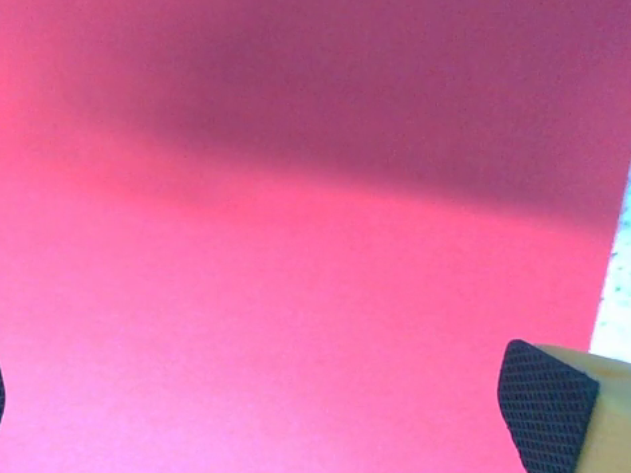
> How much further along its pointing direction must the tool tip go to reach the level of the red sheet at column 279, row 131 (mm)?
65 millimetres
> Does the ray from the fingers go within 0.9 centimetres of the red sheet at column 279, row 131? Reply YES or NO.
NO
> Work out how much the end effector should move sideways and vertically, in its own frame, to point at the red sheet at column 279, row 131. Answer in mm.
right: 8 millimetres / up: 20 millimetres
